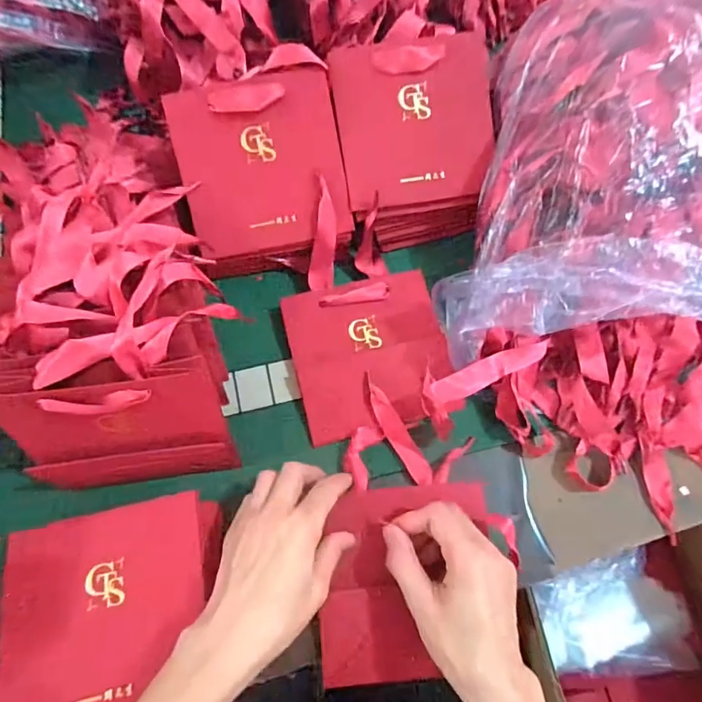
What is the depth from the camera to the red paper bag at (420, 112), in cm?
42.6
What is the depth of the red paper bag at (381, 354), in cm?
42.8
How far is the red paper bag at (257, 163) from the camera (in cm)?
41.5
